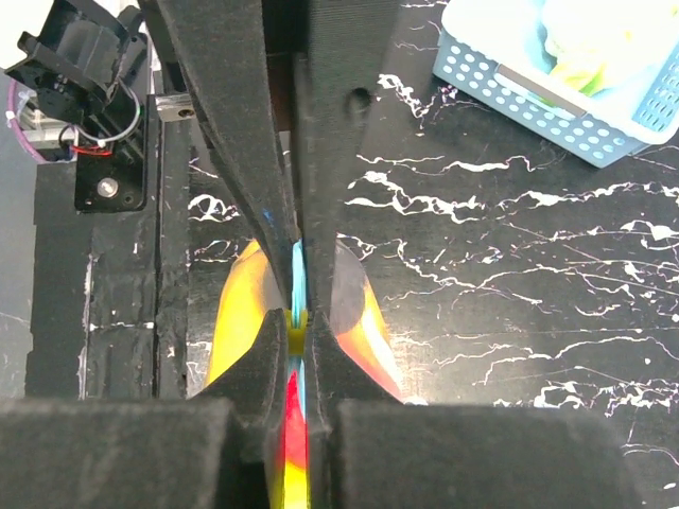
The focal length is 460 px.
What's the distance between the gripper's fingertips and the light-blue basket at x=605, y=127 in cm? Leave out the unit. -> 37.2
